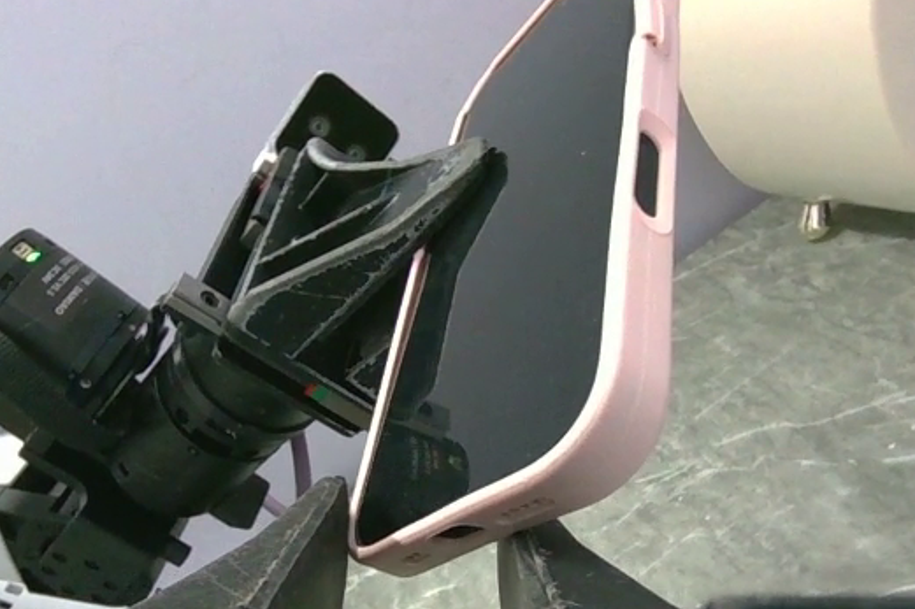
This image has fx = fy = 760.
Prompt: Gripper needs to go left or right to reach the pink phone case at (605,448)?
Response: right

